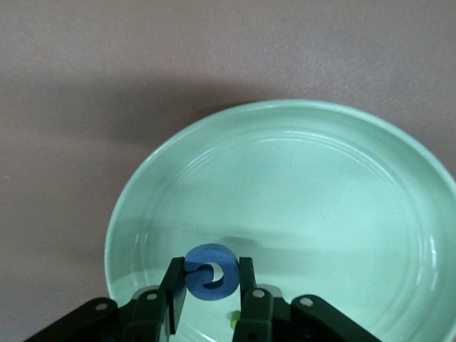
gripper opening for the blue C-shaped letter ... 2.8 cm
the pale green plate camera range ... 15.9 cm
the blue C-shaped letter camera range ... 15.0 cm
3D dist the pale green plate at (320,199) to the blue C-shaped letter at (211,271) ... 7.4 cm
